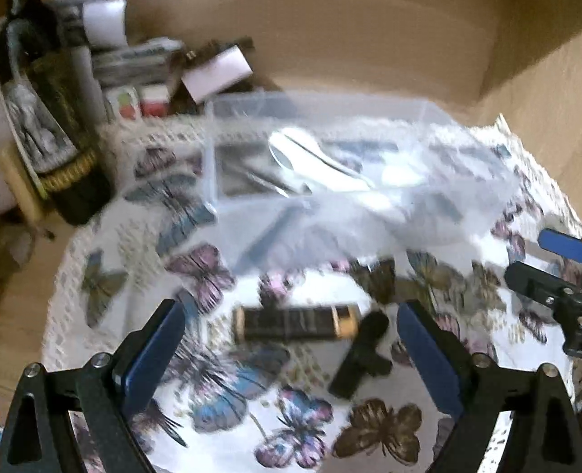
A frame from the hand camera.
the black-and-gold tube at (296, 324)-the butterfly cloth at (219, 431) closer to camera:
The butterfly cloth
more distant of the surface at (204, 30) / the small black clip at (361, 354):
The surface at (204, 30)
depth to the surface at (463, 336):
16.9 cm
the surface at (341, 201) observed depth:
15.1 cm
depth at the surface at (82, 121):
17.5 cm
the small black clip at (361, 354) distance from the black-and-gold tube at (296, 324):
4.6 cm
